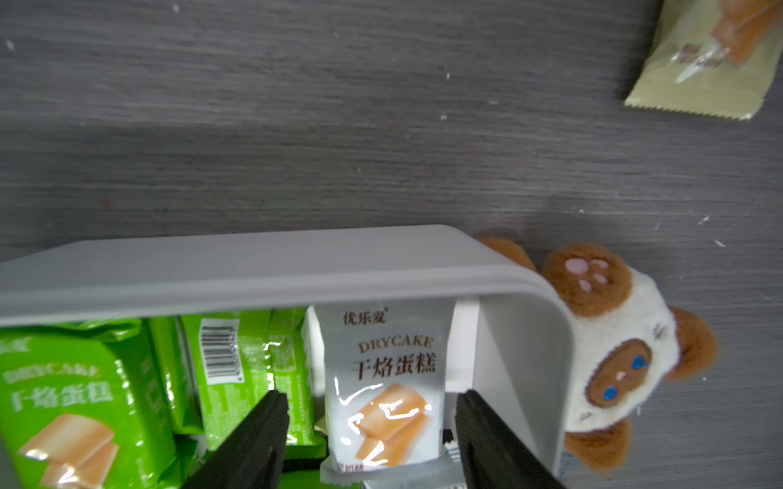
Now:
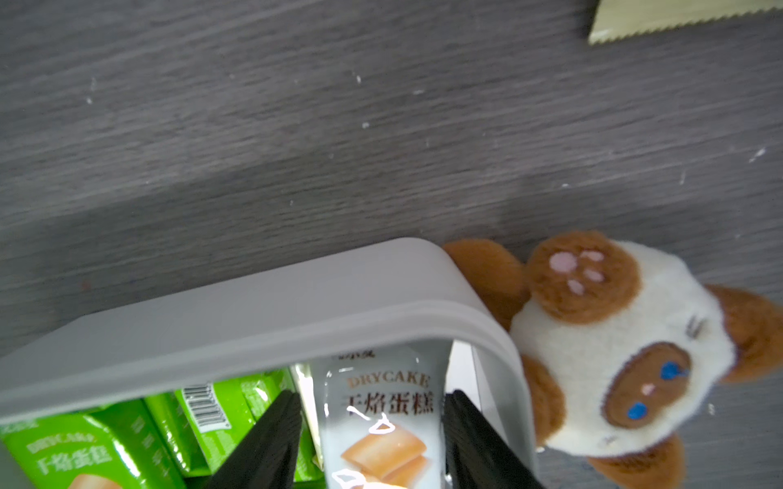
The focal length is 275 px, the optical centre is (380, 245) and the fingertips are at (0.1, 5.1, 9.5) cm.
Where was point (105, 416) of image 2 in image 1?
[119, 348]
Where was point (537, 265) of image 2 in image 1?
[555, 265]
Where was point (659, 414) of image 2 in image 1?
[623, 397]
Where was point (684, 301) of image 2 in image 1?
[654, 310]
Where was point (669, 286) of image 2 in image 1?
[647, 297]
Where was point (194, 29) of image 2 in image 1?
out of view
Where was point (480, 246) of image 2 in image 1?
[507, 246]
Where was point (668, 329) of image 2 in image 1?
[643, 329]
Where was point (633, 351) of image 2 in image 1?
[617, 343]
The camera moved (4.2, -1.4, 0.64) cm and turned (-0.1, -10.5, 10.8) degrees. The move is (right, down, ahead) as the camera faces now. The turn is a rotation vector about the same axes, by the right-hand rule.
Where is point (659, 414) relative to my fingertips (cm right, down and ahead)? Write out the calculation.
Same point in image 1: (623, 397)
Lens distortion: small
With the camera's turn undone = (623, 397) rotated by (0.1, 10.5, -10.8) degrees = (764, 366)
Disparity in x = 764 - 659 = 105 px
Pixels from centre = 764 - 380 = 384 px
Depth = (focal length * move right - pixels from centre * move ahead) / disparity = (275 * 4.2 - 384 * 0.64) / 105 = (1155 - 245.76) / 105 = 909.24 / 105 = 8.7 cm
Right of the camera: about 8.9 cm
Down from the camera: about 5.0 cm
Offset = (right, down, depth) - fingertips = (8.9, 5.0, 8.7) - (0.1, 5.1, 9.5) = (8.8, -0.1, -0.8) cm
Is that point where the fingertips would close? no
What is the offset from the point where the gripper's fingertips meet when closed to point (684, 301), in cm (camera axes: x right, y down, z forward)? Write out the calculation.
Same point in image 1: (654, 310)
Lens distortion: small
With the camera's turn undone = (654, 310) rotated by (0.1, 10.5, -10.8) degrees = (789, 255)
Disparity in x = 789 - 684 = 105 px
Pixels from centre = 789 - 380 = 409 px
Depth = (focal length * move right - pixels from centre * move ahead) / disparity = (275 * 4.2 - 409 * 0.64) / 105 = (1155 - 261.76) / 105 = 893.24 / 105 = 8.5 cm
Right of the camera = (x - centre x) * depth / focal length = (684 - 380) * 8.5 / 275 = 9.4 cm
Down from the camera = (y - centre y) * depth / focal length = (301 - 245) * 8.5 / 275 = 1.7 cm
Offset = (right, down, depth) - fingertips = (9.4, 1.7, 8.5) - (0.1, 5.1, 9.5) = (9.3, -3.4, -1.0) cm
Is that point where the fingertips would close? no
